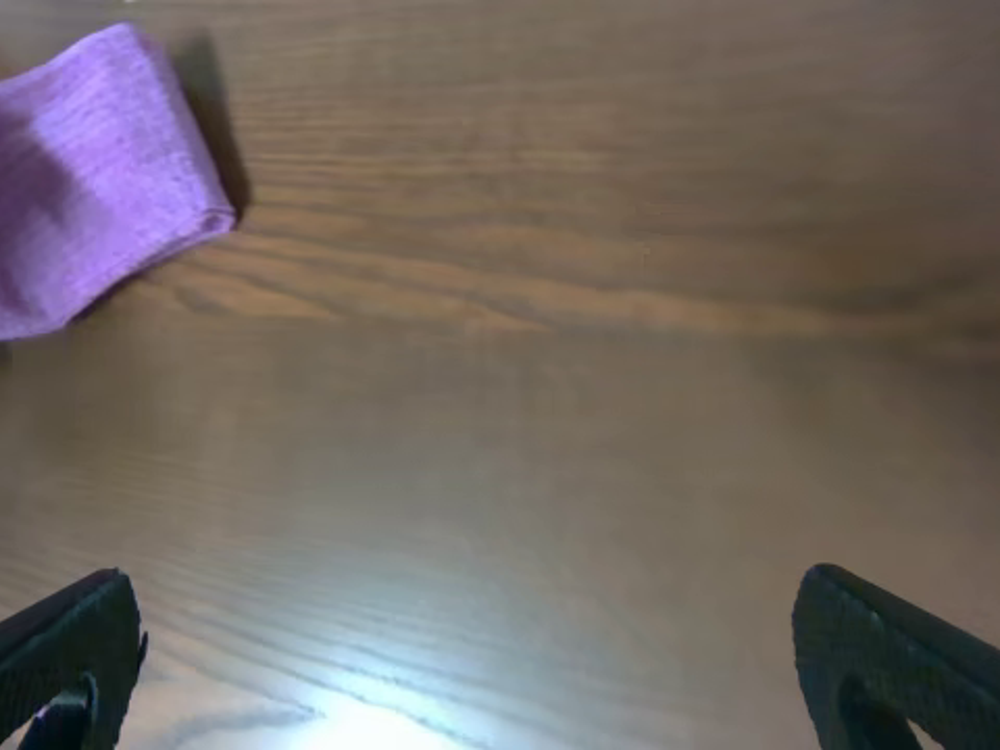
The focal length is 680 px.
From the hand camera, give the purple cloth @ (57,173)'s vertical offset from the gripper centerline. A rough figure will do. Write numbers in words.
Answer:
two centimetres up
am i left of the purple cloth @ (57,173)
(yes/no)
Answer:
no
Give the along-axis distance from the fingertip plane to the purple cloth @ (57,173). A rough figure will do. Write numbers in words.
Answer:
thirty centimetres
